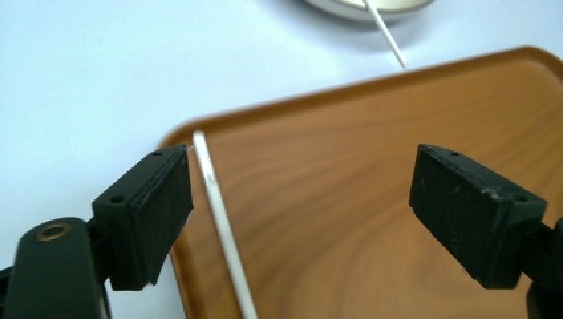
Q1. Find a chopstick. Give the pixel, then the depth in millimetres.
A1. (x=223, y=226), 158 mm

Q2. What's the z-distance of the tray located at (x=372, y=133) from the camera?
A2. 206 mm.

